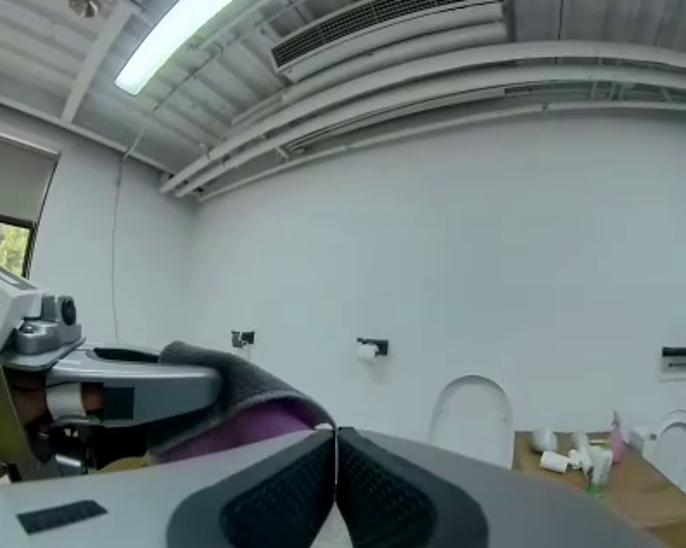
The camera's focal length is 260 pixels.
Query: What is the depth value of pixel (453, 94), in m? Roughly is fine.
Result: Maybe 1.43 metres.
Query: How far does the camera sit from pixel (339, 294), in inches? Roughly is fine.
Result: 67 inches, roughly.
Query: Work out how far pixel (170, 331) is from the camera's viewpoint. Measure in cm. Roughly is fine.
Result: It's roughly 240 centimetres from the lens.
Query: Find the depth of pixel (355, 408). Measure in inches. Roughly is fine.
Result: Roughly 59 inches from the viewpoint.
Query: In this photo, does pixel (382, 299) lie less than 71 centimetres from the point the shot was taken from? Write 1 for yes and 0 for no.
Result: 0
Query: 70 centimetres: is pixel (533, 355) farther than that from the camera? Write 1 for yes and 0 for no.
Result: 1
